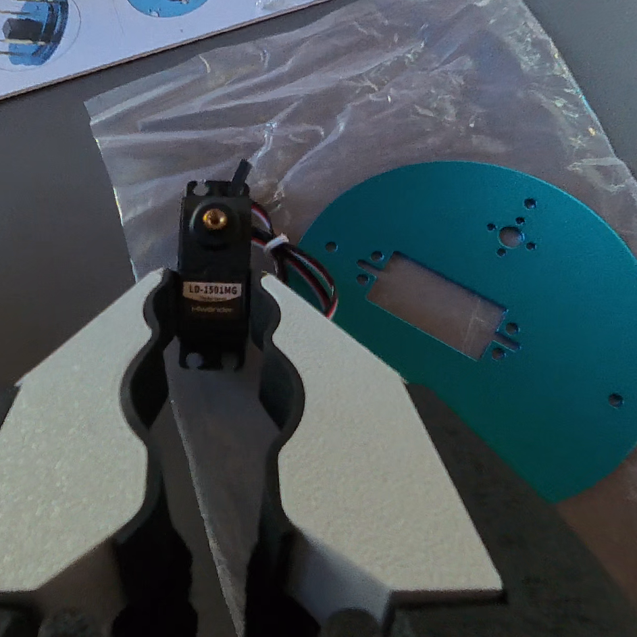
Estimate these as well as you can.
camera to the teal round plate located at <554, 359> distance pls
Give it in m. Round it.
0.19 meters.
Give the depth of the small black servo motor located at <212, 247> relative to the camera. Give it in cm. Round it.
15 centimeters.
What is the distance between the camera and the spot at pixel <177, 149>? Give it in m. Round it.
0.20 meters.
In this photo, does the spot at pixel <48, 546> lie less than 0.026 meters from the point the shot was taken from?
No.
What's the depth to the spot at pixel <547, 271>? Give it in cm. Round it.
20 centimeters.
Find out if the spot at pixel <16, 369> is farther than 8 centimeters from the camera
Yes.
